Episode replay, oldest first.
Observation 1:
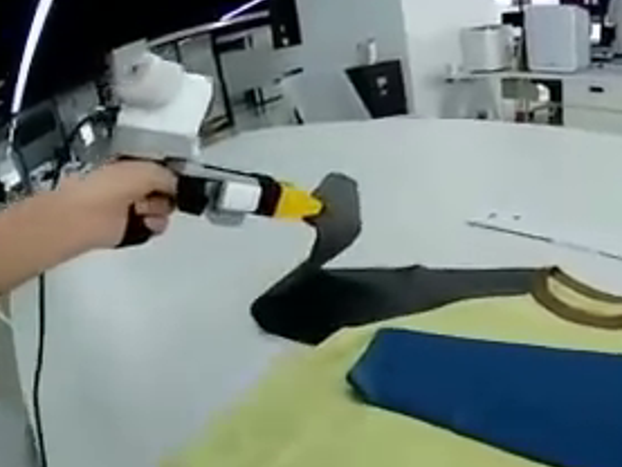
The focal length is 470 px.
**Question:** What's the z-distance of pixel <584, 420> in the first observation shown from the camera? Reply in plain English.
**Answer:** About 249 mm from the camera.

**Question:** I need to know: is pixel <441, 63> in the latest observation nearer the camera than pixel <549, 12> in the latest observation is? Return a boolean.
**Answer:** False

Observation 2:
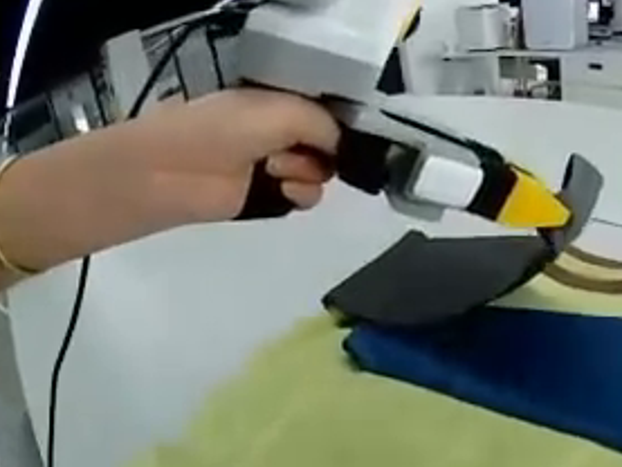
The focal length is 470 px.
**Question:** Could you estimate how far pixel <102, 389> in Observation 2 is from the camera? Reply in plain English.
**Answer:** About 442 mm.

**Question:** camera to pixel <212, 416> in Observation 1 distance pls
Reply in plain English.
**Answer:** About 377 mm.

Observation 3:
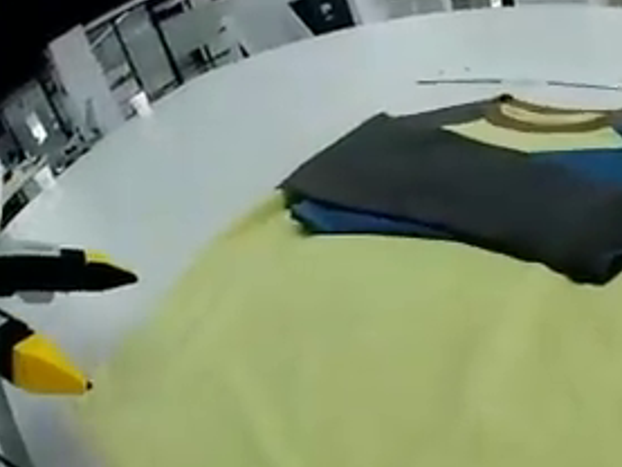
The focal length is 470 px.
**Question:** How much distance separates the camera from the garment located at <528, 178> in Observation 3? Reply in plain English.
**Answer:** Depth: 288 mm.

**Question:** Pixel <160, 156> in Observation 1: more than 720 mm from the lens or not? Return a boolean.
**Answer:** False

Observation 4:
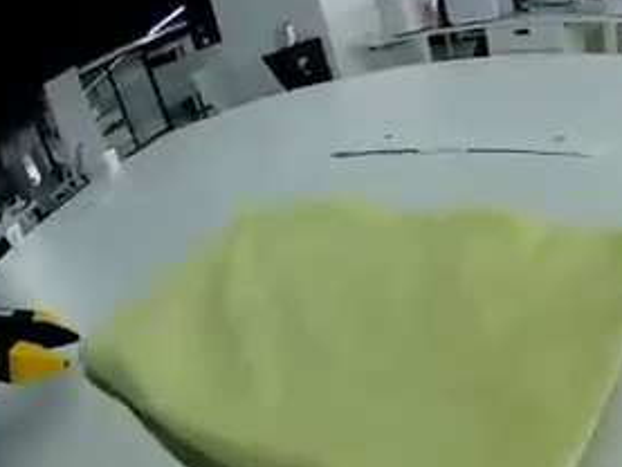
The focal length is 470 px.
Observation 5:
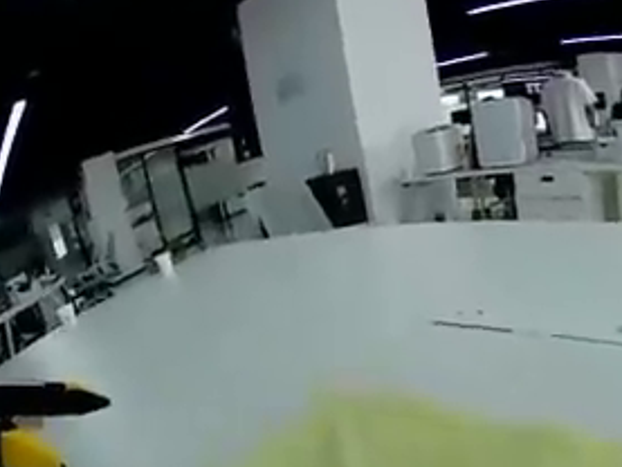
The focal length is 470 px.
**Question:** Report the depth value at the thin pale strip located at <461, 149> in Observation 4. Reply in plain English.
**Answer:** About 426 mm.

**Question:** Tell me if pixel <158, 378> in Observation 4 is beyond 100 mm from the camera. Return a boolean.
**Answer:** True

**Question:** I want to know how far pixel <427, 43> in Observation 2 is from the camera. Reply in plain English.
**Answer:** The depth is 2780 mm.

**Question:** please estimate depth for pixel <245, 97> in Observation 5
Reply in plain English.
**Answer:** The depth is 3649 mm.

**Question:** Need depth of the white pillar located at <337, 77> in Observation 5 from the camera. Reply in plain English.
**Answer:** That's 3000 mm.

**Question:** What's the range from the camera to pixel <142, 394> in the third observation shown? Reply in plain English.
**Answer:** Estimated at 274 mm.

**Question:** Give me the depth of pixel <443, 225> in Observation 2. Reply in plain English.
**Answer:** The depth is 522 mm.

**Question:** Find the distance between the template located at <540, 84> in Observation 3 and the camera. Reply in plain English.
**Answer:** Close to 455 mm.

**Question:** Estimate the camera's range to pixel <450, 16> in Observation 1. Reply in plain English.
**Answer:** Roughly 2858 mm from the viewpoint.

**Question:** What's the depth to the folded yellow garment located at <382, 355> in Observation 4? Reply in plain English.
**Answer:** 201 mm.

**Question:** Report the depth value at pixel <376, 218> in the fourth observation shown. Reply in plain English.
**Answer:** Roughly 338 mm.

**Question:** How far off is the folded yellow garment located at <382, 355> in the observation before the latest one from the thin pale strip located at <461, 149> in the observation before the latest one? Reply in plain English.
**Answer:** Around 283 mm.

